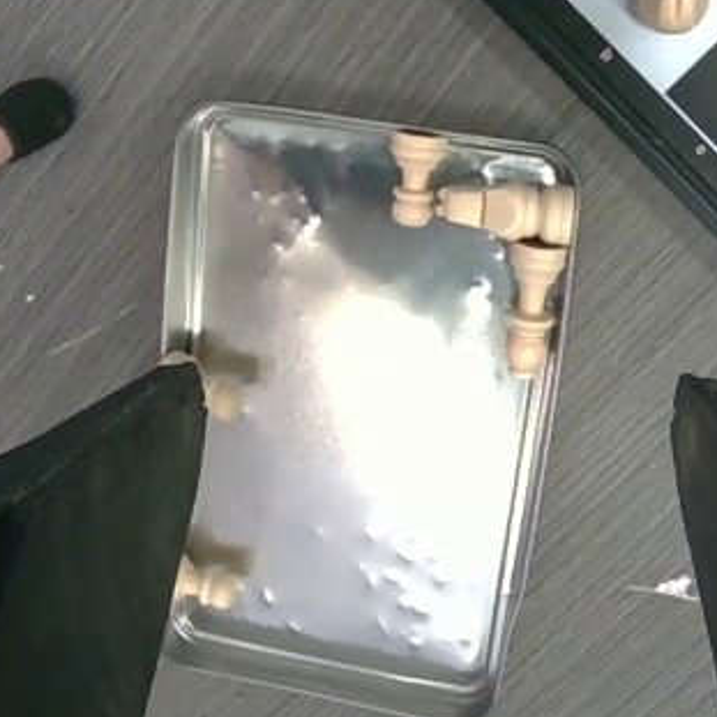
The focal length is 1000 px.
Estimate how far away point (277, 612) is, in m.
0.341
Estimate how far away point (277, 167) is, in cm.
30.3
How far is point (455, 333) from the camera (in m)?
0.308
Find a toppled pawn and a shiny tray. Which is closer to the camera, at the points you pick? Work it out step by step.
Toppled pawn: pixel (510, 208), depth ≈ 27.9 cm
Shiny tray: pixel (374, 459), depth ≈ 32.2 cm
Compare the depths: 27.9 < 32.2
Closer to the camera: toppled pawn
